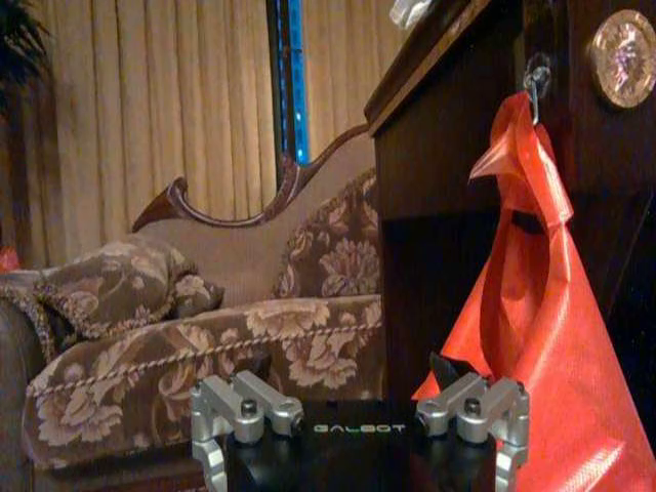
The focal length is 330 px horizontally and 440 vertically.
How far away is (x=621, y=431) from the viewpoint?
0.202 meters

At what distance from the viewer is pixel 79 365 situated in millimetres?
840

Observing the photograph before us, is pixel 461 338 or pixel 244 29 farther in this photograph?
pixel 244 29

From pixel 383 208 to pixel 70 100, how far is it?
2.471 metres

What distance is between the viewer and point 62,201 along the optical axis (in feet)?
7.002

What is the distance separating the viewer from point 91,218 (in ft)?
7.061

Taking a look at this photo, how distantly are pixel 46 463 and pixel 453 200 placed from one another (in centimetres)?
103.0

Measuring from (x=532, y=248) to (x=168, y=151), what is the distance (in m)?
2.403

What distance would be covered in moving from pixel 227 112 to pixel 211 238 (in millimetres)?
867

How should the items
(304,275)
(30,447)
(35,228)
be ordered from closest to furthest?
(30,447), (304,275), (35,228)

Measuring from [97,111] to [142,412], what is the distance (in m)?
1.992

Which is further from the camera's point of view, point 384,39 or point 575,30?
point 384,39

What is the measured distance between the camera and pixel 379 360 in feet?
3.031

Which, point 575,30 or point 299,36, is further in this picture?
point 299,36

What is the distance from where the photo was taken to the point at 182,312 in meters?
1.299

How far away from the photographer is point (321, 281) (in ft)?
4.902

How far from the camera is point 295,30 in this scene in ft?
8.082

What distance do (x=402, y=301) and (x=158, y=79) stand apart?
2.284 meters

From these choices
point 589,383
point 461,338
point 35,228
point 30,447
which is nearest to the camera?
point 589,383

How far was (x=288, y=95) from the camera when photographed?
8.308 ft

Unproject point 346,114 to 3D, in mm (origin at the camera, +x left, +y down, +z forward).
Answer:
(-114, -771, 2455)

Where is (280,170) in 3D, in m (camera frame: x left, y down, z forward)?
(0.369, -0.450, 2.407)

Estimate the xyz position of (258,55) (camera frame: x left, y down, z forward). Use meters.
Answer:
(0.506, -1.033, 2.309)
